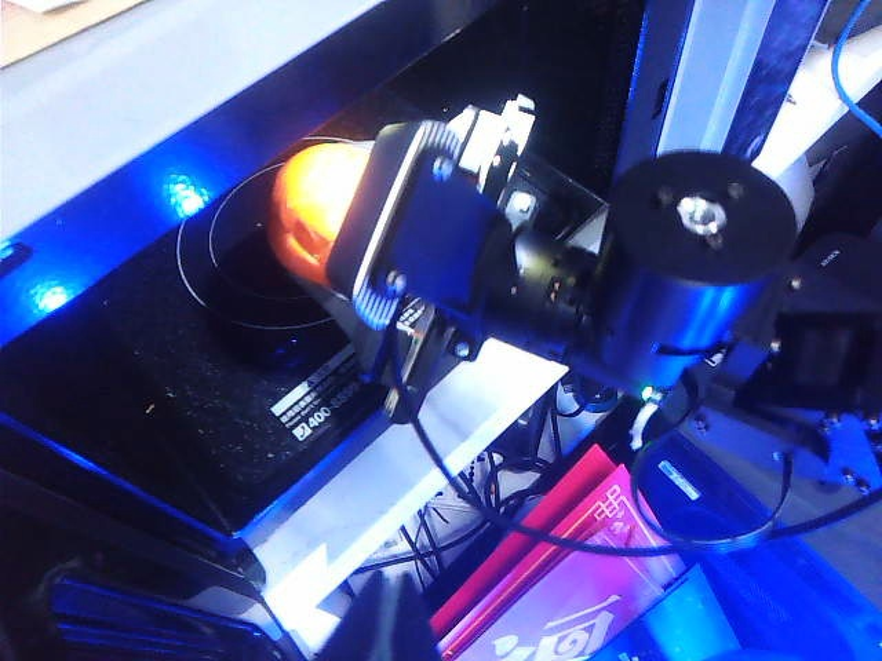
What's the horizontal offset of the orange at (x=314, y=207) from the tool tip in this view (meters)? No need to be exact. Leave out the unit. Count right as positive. -0.06
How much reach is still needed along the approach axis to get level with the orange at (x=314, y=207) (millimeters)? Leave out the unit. 234
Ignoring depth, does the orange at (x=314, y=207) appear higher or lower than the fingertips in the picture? higher
